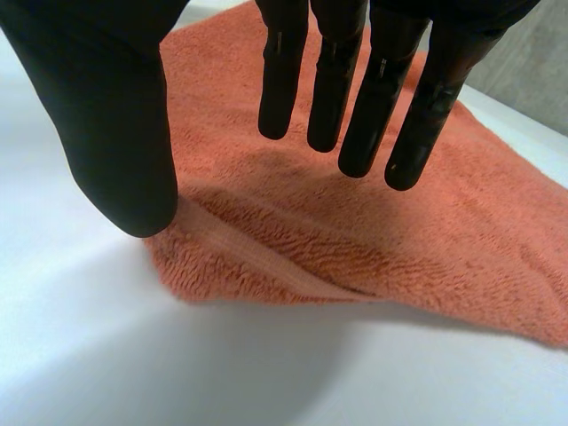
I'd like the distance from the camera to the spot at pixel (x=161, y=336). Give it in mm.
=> Approximately 150 millimeters
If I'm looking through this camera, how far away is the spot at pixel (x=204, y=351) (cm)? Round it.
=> Approximately 15 centimeters
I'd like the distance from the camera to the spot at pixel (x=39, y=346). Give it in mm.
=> Approximately 138 millimeters
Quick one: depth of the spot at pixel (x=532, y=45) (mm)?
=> Approximately 570 millimeters
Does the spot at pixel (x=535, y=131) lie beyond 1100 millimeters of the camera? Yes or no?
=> No
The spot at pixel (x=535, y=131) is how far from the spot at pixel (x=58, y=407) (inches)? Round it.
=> Approximately 25 inches
